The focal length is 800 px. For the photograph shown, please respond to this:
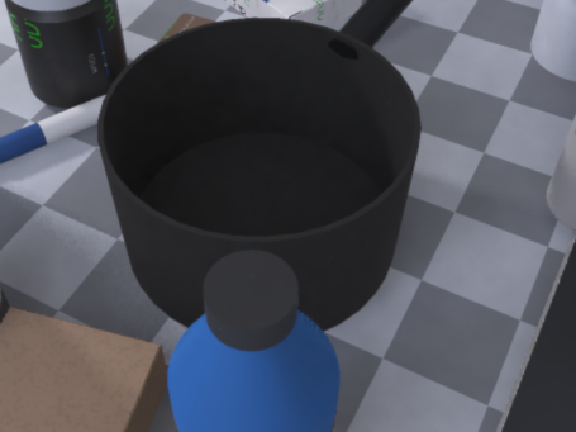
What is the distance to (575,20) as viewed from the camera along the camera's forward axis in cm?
55.1

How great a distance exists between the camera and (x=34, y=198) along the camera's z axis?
0.506 metres

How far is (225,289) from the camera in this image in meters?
0.251

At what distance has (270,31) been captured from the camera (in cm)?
47.8

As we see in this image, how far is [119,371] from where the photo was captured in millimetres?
387

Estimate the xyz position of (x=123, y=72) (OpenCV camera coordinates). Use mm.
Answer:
(-92, -80, 441)

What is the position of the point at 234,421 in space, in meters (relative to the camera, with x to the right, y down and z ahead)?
(-0.018, 0.068, 0.268)

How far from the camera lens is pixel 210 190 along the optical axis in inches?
19.96

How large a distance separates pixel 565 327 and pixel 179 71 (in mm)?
264

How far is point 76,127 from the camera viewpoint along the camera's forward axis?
1.756 ft

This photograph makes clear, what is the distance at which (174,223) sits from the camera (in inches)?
14.66

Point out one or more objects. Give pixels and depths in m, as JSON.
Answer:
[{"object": "pot", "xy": [275, 143], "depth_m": 0.535}, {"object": "bottle", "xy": [255, 412], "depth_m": 0.266}]
